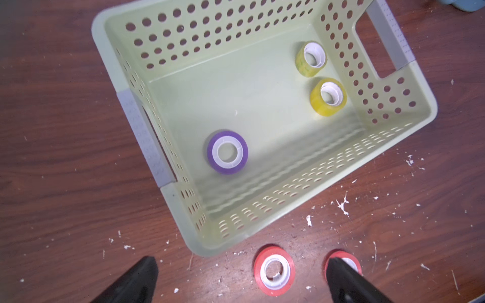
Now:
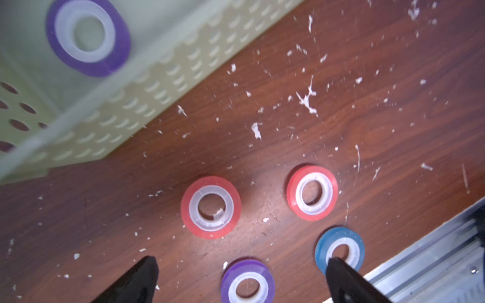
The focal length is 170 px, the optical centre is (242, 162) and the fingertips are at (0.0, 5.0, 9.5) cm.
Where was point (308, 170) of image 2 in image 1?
[341, 254]
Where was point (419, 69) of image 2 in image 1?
[415, 196]
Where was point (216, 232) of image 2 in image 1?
[275, 291]
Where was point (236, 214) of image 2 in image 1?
[290, 280]
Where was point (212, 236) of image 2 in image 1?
[272, 294]
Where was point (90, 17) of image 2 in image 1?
[228, 143]
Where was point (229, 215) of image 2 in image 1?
[285, 279]
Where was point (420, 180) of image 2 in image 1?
[420, 277]
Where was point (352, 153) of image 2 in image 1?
[371, 247]
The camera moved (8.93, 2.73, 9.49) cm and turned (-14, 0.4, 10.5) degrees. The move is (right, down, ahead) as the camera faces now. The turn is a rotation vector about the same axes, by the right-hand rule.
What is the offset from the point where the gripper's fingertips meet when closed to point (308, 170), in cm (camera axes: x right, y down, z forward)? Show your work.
In image 1: (341, 254)
Lens distortion: small
Without the rotation = (341, 254) rotated by (14, -0.4, -10.5) degrees = (342, 189)
Parallax in x = 342 - 308 = 34 px
Pixels from centre = 342 - 242 = 100 px
Depth = (focal length * move right - pixels from centre * move ahead) / parallax = (170 * 8.93 - 100 * 9.49) / 34 = (1518.1 - 949) / 34 = 569.1 / 34 = 16.7 cm
Right of the camera = (x - centre x) * depth / focal length = (308 - 242) * 16.7 / 170 = 6.5 cm
Down from the camera = (y - centre y) * depth / focal length = (170 - 162) * 16.7 / 170 = 0.8 cm
Offset = (right, down, depth) - fingertips = (6.5, 0.8, 16.7) - (0.0, 5.0, 9.5) = (6.5, -4.2, 7.2) cm
Would the fingertips close on that exact spot? no
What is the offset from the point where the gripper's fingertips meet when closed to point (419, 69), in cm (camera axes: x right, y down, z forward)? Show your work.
In image 1: (415, 196)
Lens distortion: small, but non-square pixels can throw off triangulation
Estimated depth ≈ 19.2 cm
Right of the camera ≈ 20.0 cm
Down from the camera ≈ -9.9 cm
Offset = (right, down, depth) - fingertips = (20.0, -9.9, 19.2) - (0.0, 5.0, 9.5) = (20.0, -14.9, 9.7) cm
Would the fingertips close on that exact spot? no
